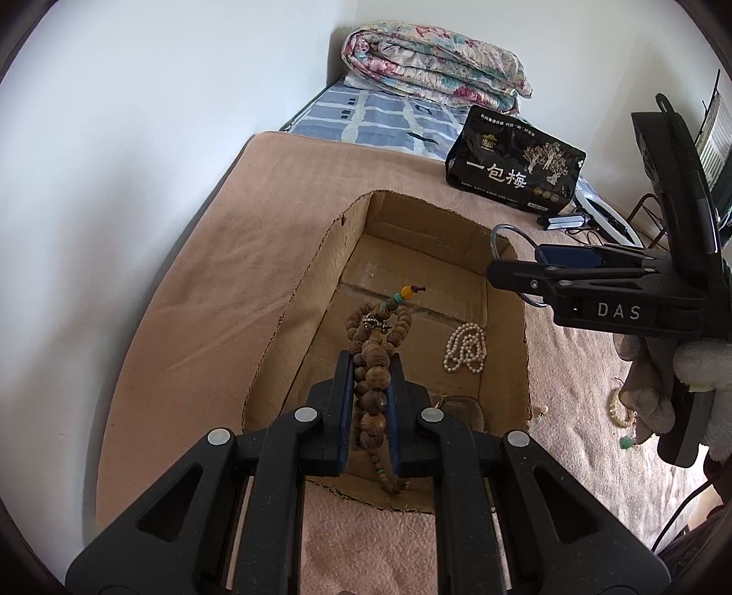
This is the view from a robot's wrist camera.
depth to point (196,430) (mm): 168
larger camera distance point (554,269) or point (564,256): point (564,256)
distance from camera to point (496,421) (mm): 182
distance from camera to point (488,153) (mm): 381
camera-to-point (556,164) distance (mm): 368
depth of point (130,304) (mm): 214
